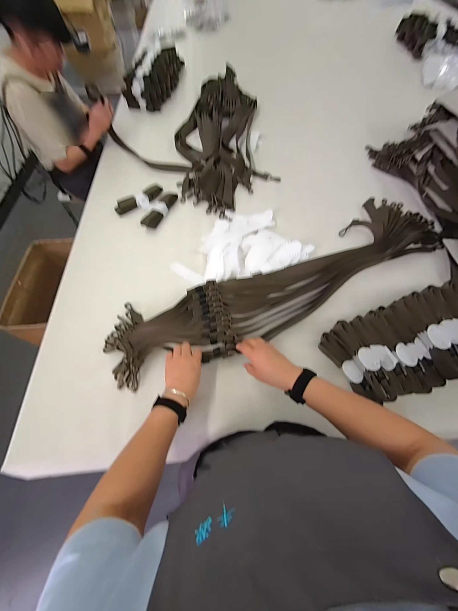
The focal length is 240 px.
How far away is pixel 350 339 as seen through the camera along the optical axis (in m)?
0.566

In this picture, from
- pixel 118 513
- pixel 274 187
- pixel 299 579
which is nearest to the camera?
pixel 299 579

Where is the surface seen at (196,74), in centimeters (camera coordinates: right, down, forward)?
(-20.9, -148.6, 151.0)

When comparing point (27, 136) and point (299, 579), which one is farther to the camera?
point (27, 136)

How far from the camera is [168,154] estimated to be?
106.5 centimetres

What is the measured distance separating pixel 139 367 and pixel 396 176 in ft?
3.831

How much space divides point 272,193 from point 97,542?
3.449 ft

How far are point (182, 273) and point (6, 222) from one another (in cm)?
223.0

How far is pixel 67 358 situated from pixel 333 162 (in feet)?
3.959

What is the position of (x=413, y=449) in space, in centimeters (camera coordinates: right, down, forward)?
(24.3, 18.9, 31.0)

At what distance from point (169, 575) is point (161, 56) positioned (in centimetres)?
200.2

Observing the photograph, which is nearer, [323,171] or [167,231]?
[167,231]

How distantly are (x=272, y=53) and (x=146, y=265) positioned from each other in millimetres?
1990

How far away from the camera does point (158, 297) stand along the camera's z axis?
0.721 meters

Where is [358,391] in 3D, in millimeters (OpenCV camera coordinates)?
(303, 202, 551)

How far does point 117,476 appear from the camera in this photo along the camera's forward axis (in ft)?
1.102

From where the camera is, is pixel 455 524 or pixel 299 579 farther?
pixel 455 524

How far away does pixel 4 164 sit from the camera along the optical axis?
103.0 centimetres

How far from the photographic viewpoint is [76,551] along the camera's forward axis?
0.238 meters

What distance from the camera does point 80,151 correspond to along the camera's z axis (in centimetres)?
103.4

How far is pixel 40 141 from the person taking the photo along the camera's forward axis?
97.9cm

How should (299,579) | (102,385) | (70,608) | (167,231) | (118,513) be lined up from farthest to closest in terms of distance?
1. (167,231)
2. (102,385)
3. (118,513)
4. (70,608)
5. (299,579)

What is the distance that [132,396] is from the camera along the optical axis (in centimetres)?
58.2
